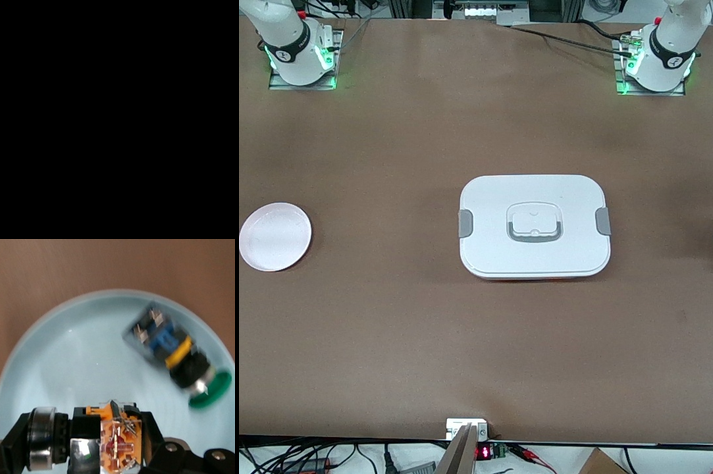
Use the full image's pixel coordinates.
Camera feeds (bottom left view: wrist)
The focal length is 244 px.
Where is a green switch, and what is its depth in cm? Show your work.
Position in the image: (175, 356)
Edge pixels: (137, 317), (218, 397)
Apparent span = √((218 - 137)² + (397 - 317)²) = 114 px
Real span ≈ 7.8 cm
Depth = focal length × real span / apparent span = 244 × 7.8 / 114 = 16.7 cm
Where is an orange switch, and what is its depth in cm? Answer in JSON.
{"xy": [116, 444], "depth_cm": 12.9}
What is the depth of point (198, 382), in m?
0.165
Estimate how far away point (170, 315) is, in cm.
18.6
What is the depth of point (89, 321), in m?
0.196
